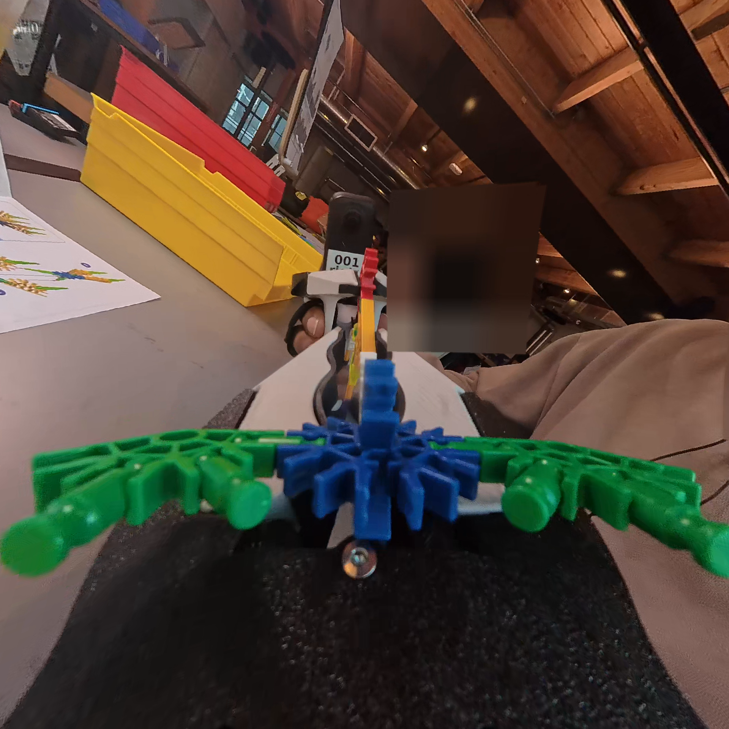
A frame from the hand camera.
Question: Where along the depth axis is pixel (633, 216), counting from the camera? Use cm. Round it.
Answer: approx. 370 cm

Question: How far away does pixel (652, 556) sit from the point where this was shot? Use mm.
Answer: approx. 206 mm

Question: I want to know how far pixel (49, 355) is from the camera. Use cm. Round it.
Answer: approx. 18 cm

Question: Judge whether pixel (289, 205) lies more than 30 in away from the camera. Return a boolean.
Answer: true

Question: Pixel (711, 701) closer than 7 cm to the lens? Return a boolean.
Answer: false

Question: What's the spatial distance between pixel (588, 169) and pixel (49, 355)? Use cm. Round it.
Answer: approx. 485 cm

